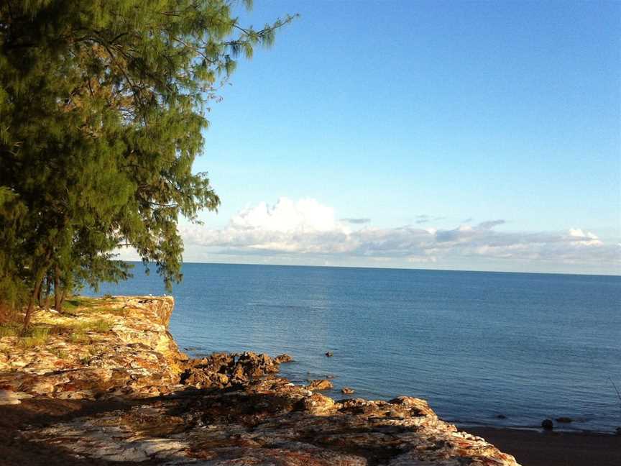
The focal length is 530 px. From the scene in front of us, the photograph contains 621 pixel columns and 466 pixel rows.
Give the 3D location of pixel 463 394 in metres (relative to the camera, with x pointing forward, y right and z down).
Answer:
(35.88, 10.35, 10.89)

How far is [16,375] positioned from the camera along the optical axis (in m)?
16.1

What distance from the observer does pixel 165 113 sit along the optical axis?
15688mm

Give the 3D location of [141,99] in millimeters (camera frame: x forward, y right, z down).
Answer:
(16125, -5112, -4044)

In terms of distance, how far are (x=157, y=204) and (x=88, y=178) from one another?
7495 millimetres

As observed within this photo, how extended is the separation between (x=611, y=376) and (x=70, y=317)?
140 ft

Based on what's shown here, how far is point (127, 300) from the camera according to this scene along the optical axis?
34156 mm

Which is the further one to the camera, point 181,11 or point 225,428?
point 181,11

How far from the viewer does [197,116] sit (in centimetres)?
1678

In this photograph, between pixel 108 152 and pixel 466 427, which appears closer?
pixel 108 152

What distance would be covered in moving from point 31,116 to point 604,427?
105ft

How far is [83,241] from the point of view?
65.9 ft

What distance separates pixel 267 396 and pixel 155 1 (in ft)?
35.3

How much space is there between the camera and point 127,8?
13055 mm

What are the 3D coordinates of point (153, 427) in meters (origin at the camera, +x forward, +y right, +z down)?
(12.27, -3.63, 4.49)

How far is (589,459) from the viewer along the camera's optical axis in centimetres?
2281

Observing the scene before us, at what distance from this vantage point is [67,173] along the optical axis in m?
14.8

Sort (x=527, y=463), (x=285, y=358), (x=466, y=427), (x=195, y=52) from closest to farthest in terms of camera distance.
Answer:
(x=195, y=52) < (x=527, y=463) < (x=466, y=427) < (x=285, y=358)

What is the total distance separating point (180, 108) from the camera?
16.4 metres

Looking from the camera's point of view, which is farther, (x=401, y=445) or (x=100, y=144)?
(x=100, y=144)

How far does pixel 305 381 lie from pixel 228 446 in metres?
27.4

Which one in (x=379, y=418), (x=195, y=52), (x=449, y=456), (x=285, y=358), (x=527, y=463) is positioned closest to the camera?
(x=449, y=456)

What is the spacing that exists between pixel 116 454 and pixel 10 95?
33.4ft
